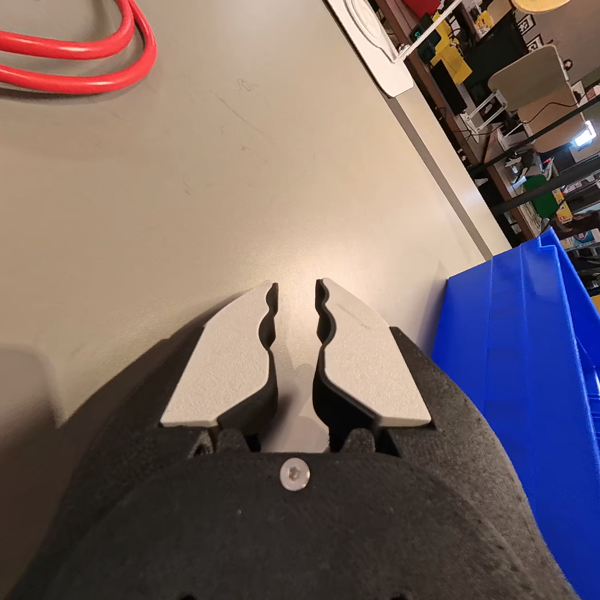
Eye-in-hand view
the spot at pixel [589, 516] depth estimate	10.7 centimetres
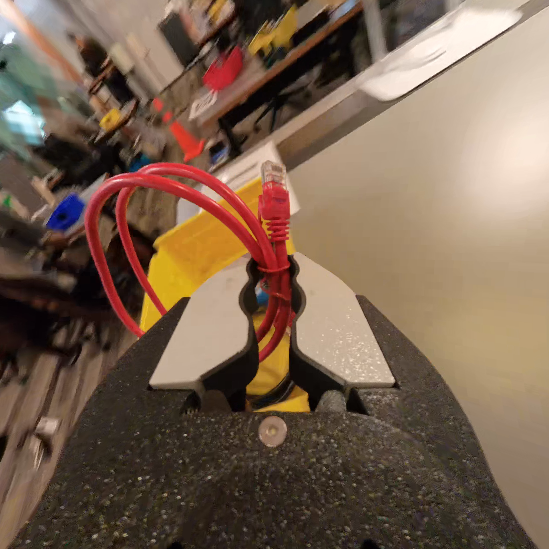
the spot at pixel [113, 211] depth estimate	208.6 centimetres
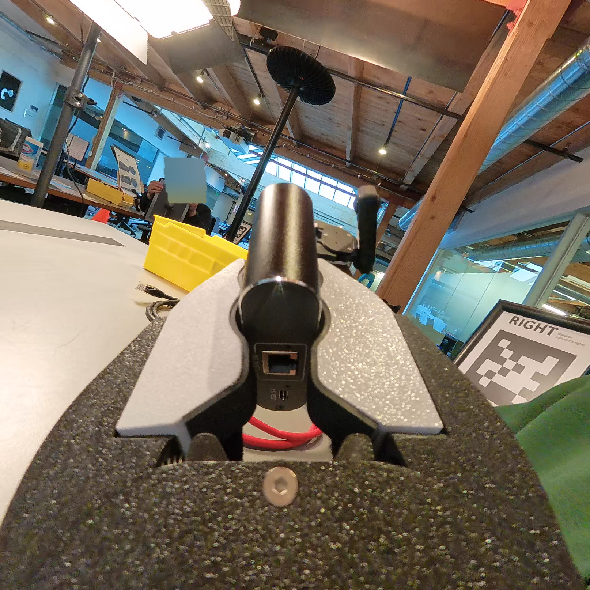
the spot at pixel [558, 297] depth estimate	456.8 centimetres
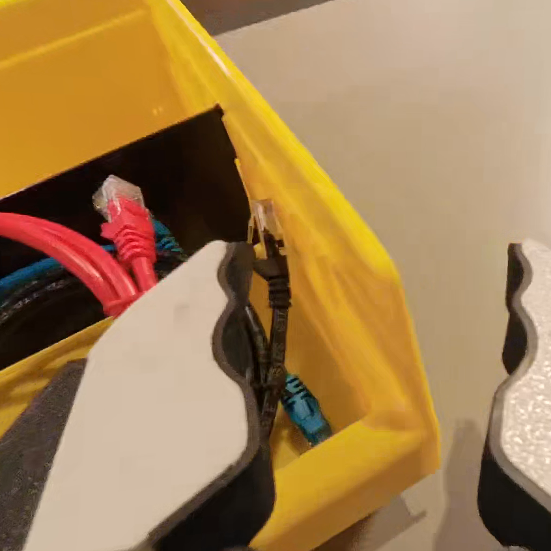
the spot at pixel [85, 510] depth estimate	7.0 centimetres
